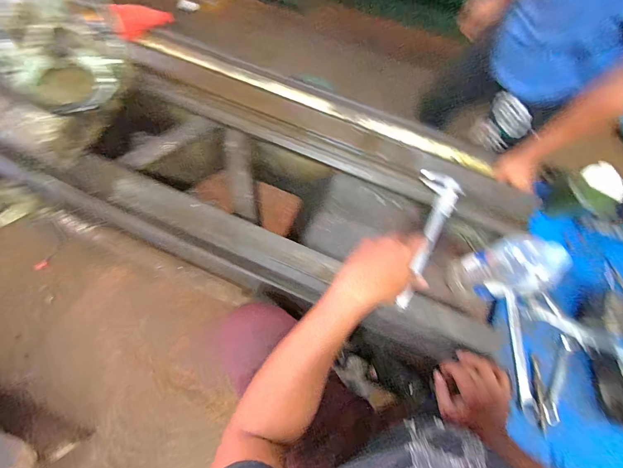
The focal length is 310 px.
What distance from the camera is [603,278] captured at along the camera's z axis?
0.733 meters

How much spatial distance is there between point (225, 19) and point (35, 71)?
1.847m

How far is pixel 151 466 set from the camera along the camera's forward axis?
1.341m

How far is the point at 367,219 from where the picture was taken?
746mm

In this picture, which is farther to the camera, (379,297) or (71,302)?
(71,302)

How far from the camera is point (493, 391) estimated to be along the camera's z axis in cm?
47.8

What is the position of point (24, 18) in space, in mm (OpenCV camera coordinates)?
(-410, -308, 449)

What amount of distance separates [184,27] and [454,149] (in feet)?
6.085

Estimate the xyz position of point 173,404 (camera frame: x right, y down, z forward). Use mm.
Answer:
(-605, 750, 1384)

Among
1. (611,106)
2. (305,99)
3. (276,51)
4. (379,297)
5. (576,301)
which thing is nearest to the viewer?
(379,297)

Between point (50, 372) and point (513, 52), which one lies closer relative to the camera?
point (513, 52)

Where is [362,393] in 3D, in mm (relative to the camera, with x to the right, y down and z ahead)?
(147, 457, 903)

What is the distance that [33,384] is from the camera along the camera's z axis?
1.435 meters

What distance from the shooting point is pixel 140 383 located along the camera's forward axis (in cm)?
140.3

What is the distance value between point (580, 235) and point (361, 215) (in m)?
0.537

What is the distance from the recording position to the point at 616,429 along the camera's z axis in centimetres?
64.2

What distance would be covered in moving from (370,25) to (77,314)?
2.218 m

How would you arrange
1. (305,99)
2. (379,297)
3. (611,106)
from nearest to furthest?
(379,297) → (611,106) → (305,99)

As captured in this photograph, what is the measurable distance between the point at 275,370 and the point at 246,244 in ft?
0.982

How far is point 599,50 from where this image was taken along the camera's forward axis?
563 millimetres

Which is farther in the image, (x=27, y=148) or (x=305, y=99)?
(x=305, y=99)

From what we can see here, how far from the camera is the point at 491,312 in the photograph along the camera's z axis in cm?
68.7

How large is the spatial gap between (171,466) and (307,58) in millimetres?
2438
